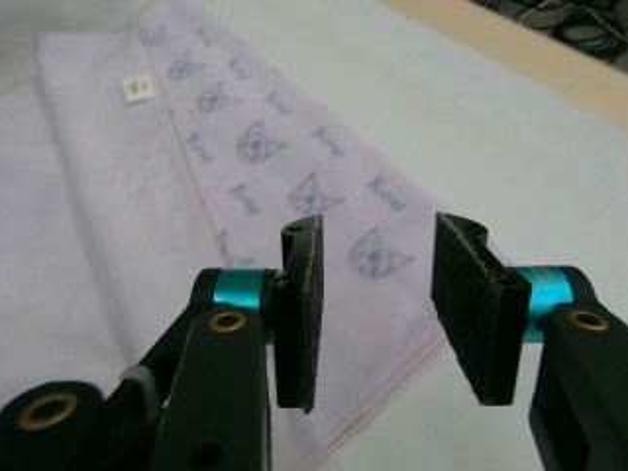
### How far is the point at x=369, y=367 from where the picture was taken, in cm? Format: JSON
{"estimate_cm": 19.1}

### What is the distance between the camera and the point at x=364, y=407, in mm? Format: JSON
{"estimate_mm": 183}

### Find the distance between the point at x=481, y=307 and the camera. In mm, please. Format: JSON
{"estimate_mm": 79}

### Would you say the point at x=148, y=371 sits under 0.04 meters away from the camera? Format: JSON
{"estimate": false}

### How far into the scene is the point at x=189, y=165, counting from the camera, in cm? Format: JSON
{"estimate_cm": 26.8}

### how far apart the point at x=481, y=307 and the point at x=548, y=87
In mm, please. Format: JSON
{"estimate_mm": 255}

